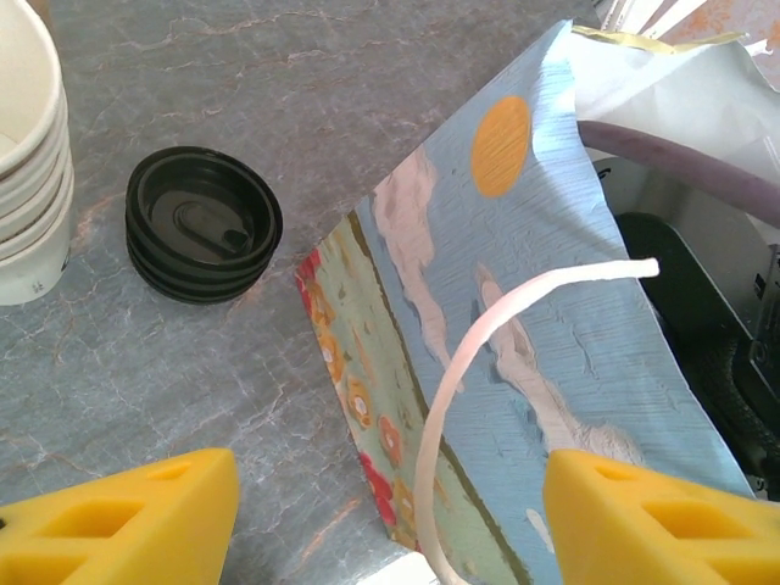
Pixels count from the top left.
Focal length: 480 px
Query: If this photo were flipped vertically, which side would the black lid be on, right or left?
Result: left
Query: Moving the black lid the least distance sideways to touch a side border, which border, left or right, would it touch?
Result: left
